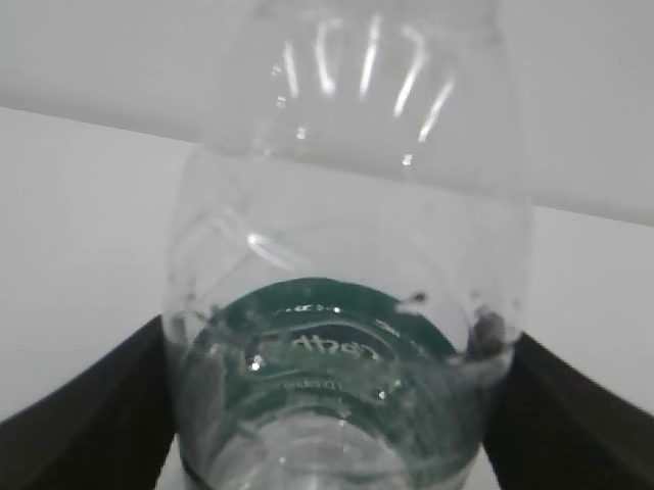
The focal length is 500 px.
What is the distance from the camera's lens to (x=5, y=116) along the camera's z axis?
370mm

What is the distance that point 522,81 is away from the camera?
1.062ft

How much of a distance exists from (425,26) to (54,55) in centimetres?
26.8

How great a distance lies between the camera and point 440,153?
0.358 meters

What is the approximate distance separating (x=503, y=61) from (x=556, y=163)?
8.4 centimetres

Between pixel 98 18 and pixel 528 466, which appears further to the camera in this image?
pixel 98 18

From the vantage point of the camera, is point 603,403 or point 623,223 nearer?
point 603,403

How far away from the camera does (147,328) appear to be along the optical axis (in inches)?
4.20

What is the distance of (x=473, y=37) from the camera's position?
314 mm

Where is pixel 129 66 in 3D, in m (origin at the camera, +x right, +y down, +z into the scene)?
(-0.145, -0.116, 0.367)

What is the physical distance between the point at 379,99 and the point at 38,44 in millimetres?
253

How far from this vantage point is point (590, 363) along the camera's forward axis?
0.734 feet

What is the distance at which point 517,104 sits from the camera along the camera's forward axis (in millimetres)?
333

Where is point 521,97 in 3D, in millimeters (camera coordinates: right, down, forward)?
(126, -84, 330)

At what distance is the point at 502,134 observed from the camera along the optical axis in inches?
13.61

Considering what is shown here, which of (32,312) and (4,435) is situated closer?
(4,435)

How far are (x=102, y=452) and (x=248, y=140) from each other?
0.304m
